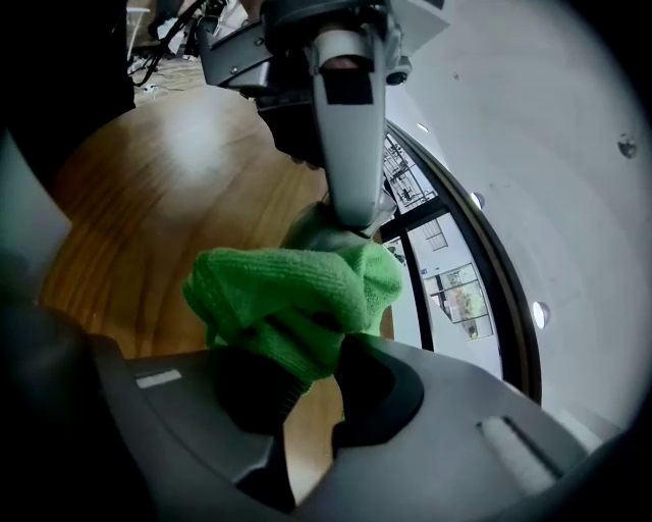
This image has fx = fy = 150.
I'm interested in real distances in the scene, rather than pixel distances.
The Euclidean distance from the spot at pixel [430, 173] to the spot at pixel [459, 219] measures 10 inches.
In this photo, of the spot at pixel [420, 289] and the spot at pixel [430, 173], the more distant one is the spot at pixel [430, 173].
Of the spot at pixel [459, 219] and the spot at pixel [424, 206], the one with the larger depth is the spot at pixel [424, 206].
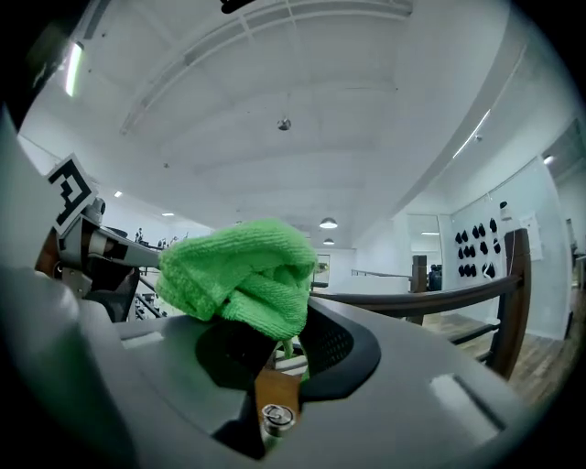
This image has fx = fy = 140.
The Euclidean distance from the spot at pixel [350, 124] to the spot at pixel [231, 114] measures 86 inches.
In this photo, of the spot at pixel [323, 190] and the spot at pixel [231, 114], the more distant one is the spot at pixel [323, 190].
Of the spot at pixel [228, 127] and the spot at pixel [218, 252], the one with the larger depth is the spot at pixel [228, 127].
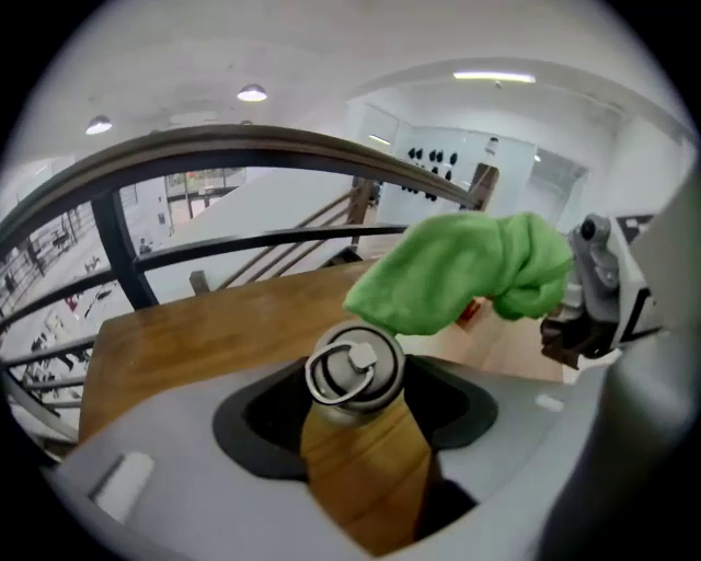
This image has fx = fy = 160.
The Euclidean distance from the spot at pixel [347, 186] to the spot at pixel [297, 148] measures 74 inches.
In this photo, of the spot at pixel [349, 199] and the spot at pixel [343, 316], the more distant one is the spot at pixel [349, 199].
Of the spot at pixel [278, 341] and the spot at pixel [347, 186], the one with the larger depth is the spot at pixel [347, 186].
